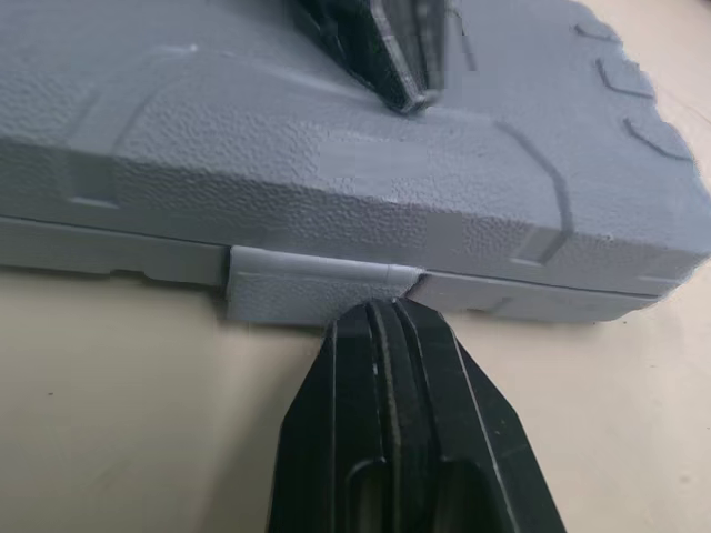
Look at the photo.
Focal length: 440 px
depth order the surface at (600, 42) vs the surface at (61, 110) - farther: the surface at (600, 42)
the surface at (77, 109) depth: 0.06m
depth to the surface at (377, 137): 0.08m
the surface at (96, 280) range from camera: 0.10m
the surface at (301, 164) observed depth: 0.07m
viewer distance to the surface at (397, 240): 0.08m
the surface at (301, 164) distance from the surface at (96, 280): 0.06m
